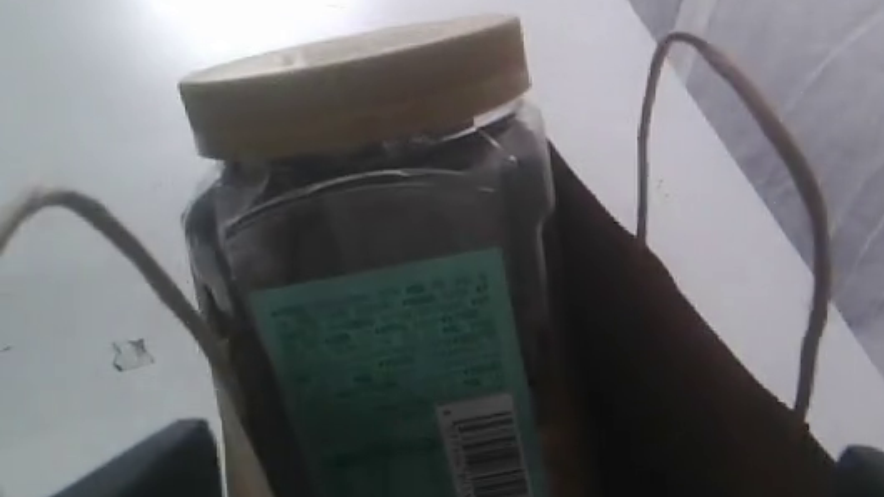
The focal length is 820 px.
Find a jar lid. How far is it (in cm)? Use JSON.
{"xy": [339, 94], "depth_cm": 18.5}
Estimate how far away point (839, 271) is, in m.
0.707
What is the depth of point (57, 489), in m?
0.437
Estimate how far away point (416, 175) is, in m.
0.190
